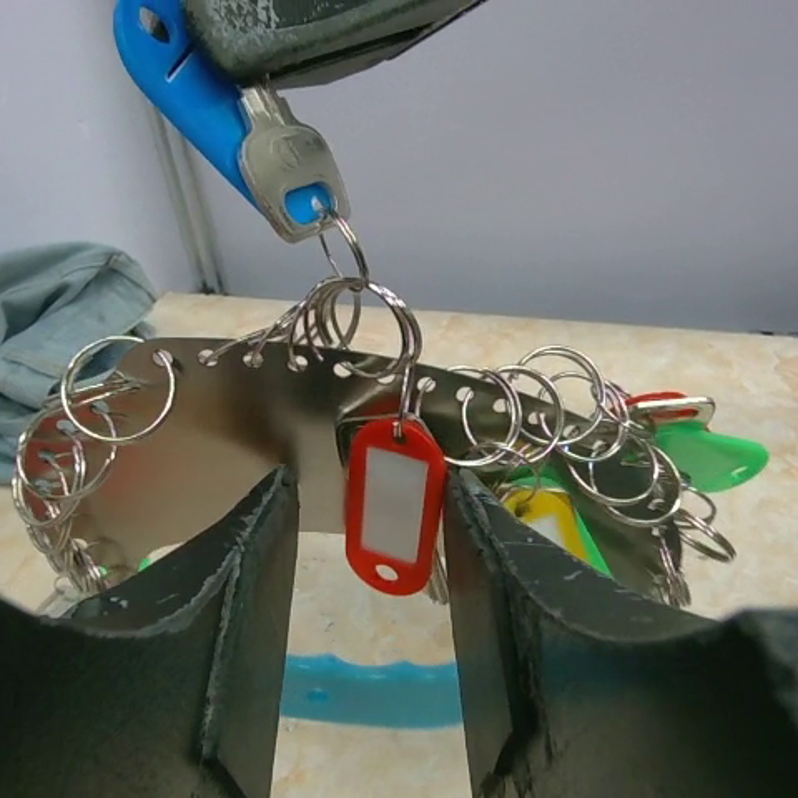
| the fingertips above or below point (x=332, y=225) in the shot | below |
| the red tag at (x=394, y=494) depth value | 6 inches |
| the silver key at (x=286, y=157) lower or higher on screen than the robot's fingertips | higher |
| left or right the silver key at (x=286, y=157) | left |
